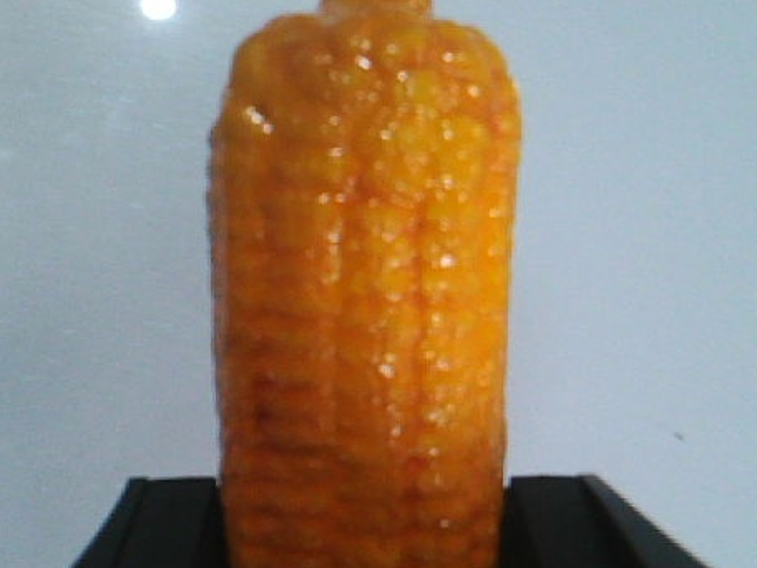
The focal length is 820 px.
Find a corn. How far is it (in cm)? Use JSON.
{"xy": [367, 132], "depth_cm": 9.2}
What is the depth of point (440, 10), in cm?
25.7
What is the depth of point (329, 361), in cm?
9.5
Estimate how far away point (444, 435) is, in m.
0.098
